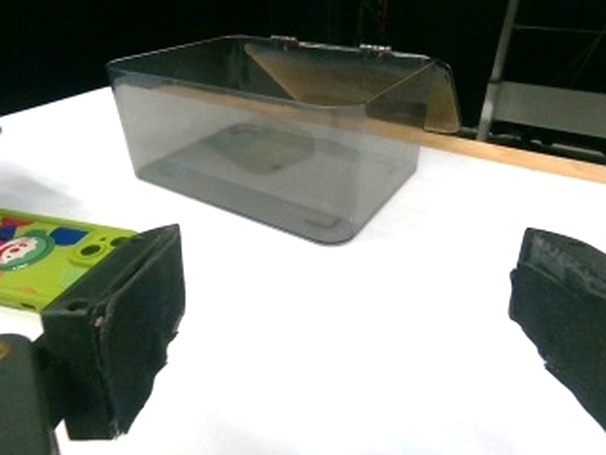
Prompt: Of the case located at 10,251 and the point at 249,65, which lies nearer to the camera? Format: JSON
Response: {"value": "case located at 10,251"}

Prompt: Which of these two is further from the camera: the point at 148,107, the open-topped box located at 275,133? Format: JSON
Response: {"value": "point at 148,107"}

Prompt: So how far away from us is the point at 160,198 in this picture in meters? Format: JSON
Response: {"value_m": 0.345}

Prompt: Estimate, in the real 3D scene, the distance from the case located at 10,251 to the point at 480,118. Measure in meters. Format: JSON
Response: {"value_m": 1.679}

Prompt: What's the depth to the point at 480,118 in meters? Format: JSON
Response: {"value_m": 1.618}

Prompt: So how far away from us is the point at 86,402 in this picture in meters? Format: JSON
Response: {"value_m": 0.066}

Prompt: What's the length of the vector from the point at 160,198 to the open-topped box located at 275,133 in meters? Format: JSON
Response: {"value_m": 0.136}

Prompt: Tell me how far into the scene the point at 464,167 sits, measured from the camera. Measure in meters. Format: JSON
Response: {"value_m": 0.387}

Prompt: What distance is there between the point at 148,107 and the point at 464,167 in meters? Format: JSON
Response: {"value_m": 0.283}

